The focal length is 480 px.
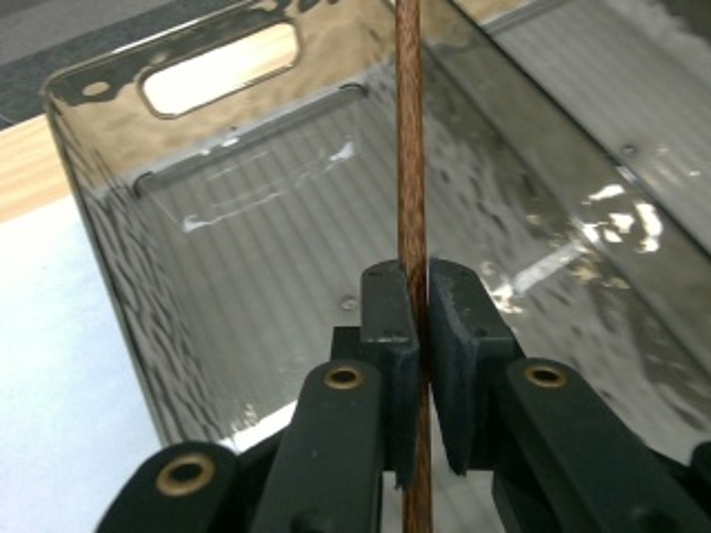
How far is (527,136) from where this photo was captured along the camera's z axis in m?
0.194

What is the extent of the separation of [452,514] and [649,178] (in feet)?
0.663

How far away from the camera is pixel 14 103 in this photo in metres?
1.252

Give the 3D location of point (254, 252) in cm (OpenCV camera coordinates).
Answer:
(-5.2, -0.7, 25.4)

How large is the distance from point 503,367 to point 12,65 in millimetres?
1653

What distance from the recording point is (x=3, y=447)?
8.75 inches

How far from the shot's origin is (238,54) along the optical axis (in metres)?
0.249

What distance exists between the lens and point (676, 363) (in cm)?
18.9

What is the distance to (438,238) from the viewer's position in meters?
0.248

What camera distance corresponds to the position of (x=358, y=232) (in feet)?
0.832

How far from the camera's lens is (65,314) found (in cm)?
24.9

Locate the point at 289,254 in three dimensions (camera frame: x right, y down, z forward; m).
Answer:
(-0.034, -0.006, 0.252)

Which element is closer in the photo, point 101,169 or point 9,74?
point 101,169

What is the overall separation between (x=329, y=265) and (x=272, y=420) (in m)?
0.080

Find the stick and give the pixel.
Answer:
[412, 145]

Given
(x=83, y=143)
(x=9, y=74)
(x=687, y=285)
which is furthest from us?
(x=9, y=74)

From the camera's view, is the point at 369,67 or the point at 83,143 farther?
the point at 369,67

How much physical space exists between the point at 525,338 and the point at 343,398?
0.174m
